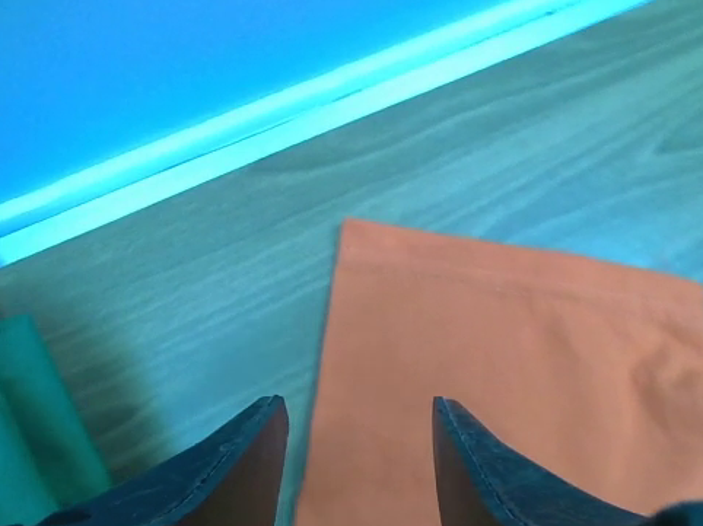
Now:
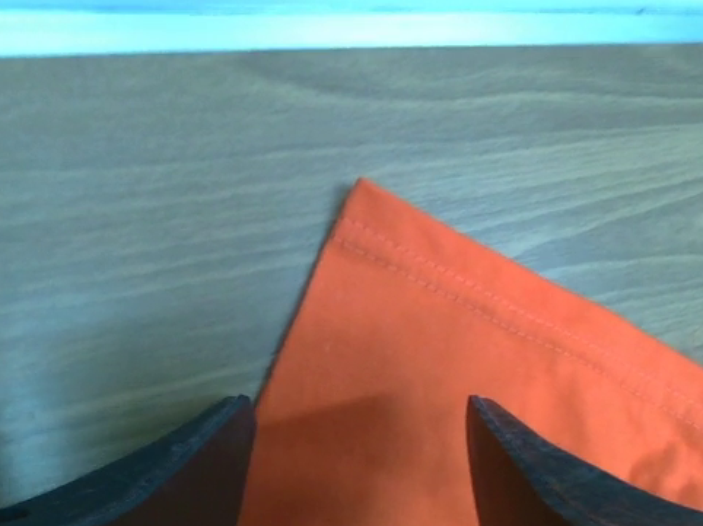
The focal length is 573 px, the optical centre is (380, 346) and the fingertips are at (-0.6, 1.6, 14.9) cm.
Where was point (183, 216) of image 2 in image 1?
[240, 277]
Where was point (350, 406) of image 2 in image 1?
[380, 371]
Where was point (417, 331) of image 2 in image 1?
[415, 309]
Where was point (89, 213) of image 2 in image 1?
[185, 292]
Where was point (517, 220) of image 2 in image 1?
[476, 208]
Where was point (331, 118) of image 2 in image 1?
[319, 184]
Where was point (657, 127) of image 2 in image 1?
[577, 100]
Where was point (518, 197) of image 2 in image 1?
[472, 191]
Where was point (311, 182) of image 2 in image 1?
[316, 231]
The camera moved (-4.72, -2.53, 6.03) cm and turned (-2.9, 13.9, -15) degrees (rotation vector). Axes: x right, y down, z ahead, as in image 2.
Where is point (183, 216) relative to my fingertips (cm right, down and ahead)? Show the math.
Match in image 1: (240, 277)
Lens distortion: small
With the camera's turn undone = (240, 277) rotated by (2.9, -13.9, 15) degrees = (110, 183)
Disparity in x = 110 - 183 = -73 px
Pixels from centre = 110 - 380 = -270 px
Depth = (focal length * move right - pixels from centre * move ahead) / disparity = (573 * (-4.72) - (-270) * 6.03) / (-73) = (-2704.56 - (-1628.1)) / (-73) = -1076.46 / (-73) = 14.7 cm
Right of the camera = (x - centre x) * depth / focal length = (183 - 380) * 14.7 / 573 = -5.1 cm
Down from the camera = (y - centre y) * depth / focal length = (216 - 346) * 14.7 / 573 = -3.3 cm
Offset = (right, down, depth) - fingertips = (-5.1, -3.3, 14.7) - (-0.6, 1.6, 14.9) = (-4.5, -4.9, -0.2) cm
If I closed now, would that point be between the fingertips? no
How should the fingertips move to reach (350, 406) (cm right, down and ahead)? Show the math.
Match in image 1: (380, 371)
Lens distortion: small
With the camera's turn undone = (380, 371) rotated by (2.9, -13.9, 15) degrees = (237, 323)
Disparity in x = 237 - 350 = -113 px
Pixels from centre = 237 - 380 = -143 px
Depth = (focal length * move right - pixels from centre * move ahead) / disparity = (573 * (-4.72) - (-143) * 6.03) / (-113) = (-2704.56 - (-862.29)) / (-113) = -1842.27 / (-113) = 16.3 cm
Right of the camera = (x - centre x) * depth / focal length = (350 - 380) * 16.3 / 573 = -0.9 cm
Down from the camera = (y - centre y) * depth / focal length = (406 - 346) * 16.3 / 573 = 1.7 cm
Offset = (right, down, depth) - fingertips = (-0.9, 1.7, 16.3) - (-0.6, 1.6, 14.9) = (-0.3, 0.1, 1.4) cm
If I closed now, would that point be between the fingertips? maybe
